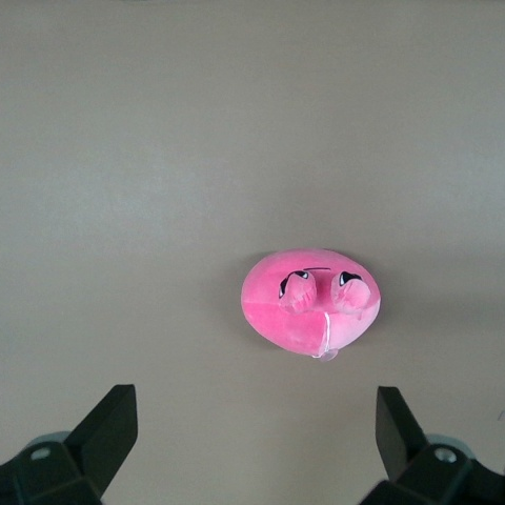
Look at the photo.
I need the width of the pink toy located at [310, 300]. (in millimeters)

approximately 175 mm

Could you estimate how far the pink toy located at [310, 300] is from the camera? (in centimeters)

approximately 46.0 cm

